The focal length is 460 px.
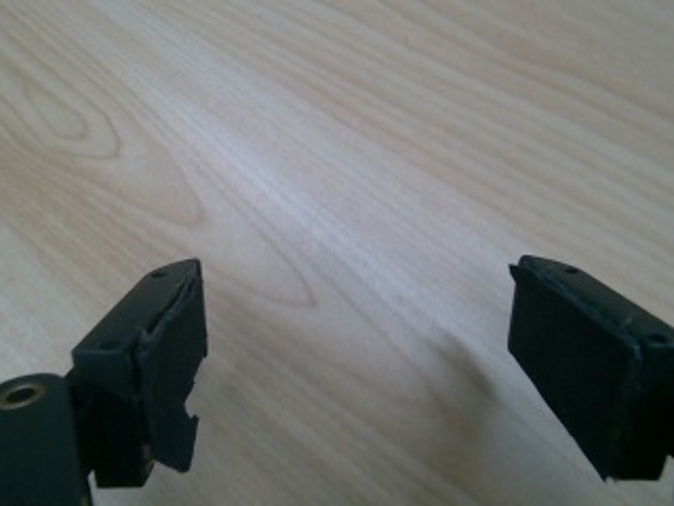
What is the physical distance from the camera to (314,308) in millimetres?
121

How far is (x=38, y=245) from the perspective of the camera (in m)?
0.123

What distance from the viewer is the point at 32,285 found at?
4.65 inches

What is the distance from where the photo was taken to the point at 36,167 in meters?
0.134

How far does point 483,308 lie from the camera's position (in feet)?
0.408

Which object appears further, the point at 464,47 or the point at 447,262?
the point at 464,47

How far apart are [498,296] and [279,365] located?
0.203 ft

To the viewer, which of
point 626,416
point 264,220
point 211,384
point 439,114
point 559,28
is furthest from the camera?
point 559,28

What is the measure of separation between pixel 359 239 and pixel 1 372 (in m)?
0.097

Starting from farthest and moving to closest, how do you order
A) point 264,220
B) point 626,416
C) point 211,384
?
1. point 264,220
2. point 211,384
3. point 626,416

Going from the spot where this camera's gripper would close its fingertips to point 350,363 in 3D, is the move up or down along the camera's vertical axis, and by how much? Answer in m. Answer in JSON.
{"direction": "down", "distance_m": 0.019}

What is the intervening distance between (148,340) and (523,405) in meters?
0.091

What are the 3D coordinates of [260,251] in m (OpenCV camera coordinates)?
(-0.021, 0.000, 0.127)

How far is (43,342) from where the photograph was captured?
4.41 inches

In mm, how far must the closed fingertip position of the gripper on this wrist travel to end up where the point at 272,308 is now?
24

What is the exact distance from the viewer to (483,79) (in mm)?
163

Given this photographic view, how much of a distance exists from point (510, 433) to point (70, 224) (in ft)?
0.423

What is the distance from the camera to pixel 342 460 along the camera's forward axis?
105 millimetres

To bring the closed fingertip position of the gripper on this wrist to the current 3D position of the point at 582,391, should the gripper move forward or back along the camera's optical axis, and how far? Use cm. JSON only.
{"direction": "back", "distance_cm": 3.7}

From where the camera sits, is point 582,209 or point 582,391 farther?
point 582,209

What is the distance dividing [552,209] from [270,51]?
4.28 inches

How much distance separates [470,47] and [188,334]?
148mm

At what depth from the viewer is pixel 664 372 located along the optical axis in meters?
0.065

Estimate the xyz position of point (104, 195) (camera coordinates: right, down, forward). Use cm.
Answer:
(-6.8, -1.7, 13.1)

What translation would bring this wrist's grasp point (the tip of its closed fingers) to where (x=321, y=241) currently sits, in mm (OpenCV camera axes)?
(-9, -12, 17)

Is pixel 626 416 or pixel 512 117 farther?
pixel 512 117

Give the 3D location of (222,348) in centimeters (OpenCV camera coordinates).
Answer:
(-2.9, 2.4, 11.5)
